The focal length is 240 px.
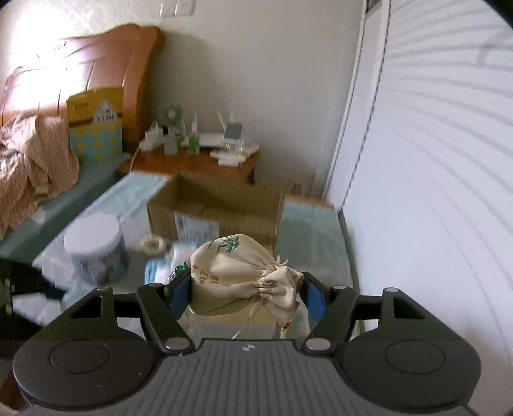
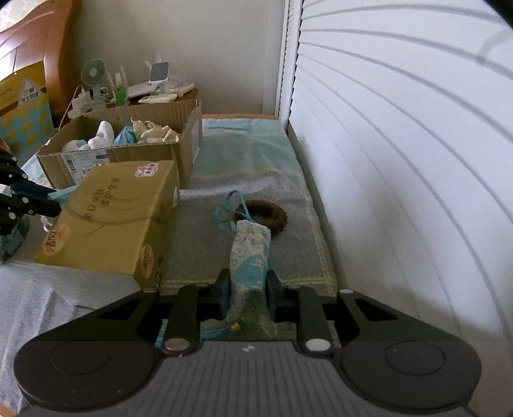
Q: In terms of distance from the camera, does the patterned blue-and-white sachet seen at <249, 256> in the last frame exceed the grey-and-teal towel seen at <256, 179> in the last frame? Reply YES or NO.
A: NO
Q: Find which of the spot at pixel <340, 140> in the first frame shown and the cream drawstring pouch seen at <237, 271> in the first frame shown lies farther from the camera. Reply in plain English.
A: The spot at pixel <340, 140> in the first frame shown is the farther one.
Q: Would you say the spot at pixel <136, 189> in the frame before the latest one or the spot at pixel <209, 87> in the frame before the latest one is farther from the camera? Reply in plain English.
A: The farther one is the spot at pixel <209, 87> in the frame before the latest one.
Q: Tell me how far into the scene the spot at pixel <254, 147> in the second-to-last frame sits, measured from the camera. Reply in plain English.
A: Around 99.2 cm.
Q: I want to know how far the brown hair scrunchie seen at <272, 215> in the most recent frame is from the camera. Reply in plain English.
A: It's about 22.4 cm away.
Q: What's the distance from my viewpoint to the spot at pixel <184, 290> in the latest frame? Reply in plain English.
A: Somewhere near 8.8 cm.
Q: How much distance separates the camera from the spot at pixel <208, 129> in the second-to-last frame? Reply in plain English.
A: 107.4 cm.
